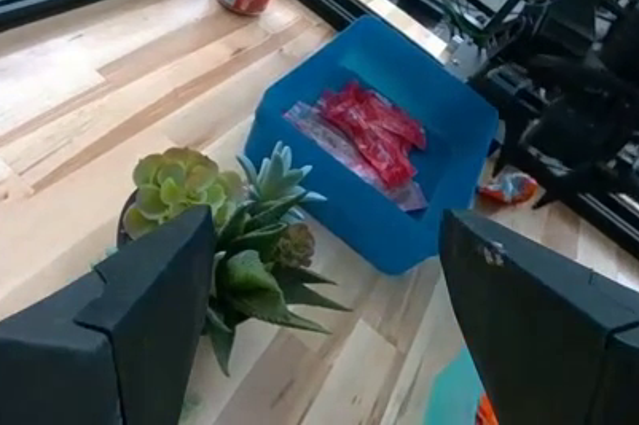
[request] What is the lateral distance, with direction, from the gripper tips to the plant at pixel (180, 180), in millimeters?
[reply] left by 70 mm
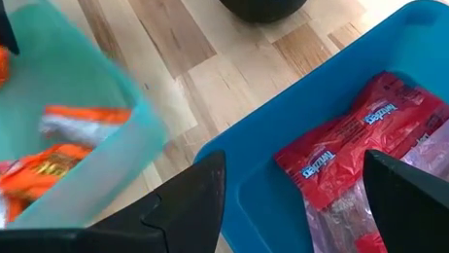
[request] What is the lateral distance, with direction, from the gripper tips to the translucent teal bin at pixel (63, 74), in millimeters?
[reply] left by 197 mm
